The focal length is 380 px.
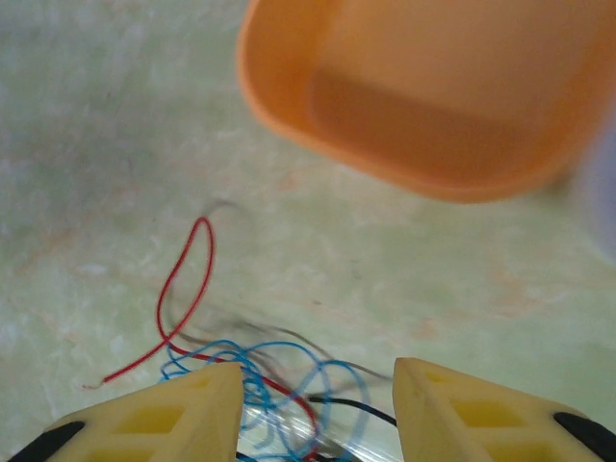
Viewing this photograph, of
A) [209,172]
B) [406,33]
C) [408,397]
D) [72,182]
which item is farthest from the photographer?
[72,182]

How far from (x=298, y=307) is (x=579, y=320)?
0.152 meters

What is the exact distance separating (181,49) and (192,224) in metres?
0.132

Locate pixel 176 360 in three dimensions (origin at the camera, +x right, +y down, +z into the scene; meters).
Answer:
(-0.094, 0.091, 0.263)

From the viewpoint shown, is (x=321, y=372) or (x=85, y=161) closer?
(x=321, y=372)

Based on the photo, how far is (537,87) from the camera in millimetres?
193

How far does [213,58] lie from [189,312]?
18.2cm

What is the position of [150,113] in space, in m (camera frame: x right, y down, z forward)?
(-0.121, -0.090, 0.282)

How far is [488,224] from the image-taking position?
0.204 meters

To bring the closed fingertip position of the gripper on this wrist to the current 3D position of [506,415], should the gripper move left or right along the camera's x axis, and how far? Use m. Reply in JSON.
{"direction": "right", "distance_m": 0.034}

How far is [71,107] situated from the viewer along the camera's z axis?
31.0 centimetres

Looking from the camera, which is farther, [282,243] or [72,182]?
[72,182]

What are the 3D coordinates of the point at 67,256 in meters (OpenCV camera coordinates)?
(-0.197, 0.020, 0.301)

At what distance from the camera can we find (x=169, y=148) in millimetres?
275

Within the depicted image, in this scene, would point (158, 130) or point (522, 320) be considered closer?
point (522, 320)

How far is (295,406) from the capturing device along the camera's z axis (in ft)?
0.764

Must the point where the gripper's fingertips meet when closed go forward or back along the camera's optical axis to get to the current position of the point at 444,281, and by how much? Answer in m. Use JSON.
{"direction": "forward", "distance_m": 0.116}

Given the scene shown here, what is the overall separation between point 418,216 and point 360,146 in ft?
0.174

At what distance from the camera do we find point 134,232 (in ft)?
0.923

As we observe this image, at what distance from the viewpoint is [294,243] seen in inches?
9.42

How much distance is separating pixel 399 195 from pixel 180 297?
0.166 metres

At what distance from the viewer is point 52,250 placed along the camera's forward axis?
1.008 feet

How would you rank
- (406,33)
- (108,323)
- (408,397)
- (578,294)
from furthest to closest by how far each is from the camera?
(108,323), (406,33), (578,294), (408,397)

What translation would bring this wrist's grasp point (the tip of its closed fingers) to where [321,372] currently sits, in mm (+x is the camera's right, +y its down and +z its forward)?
(5, 50, 136)

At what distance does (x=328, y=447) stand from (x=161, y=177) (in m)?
0.215

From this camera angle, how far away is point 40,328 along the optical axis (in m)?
0.306

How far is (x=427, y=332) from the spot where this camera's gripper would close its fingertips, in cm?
13.6
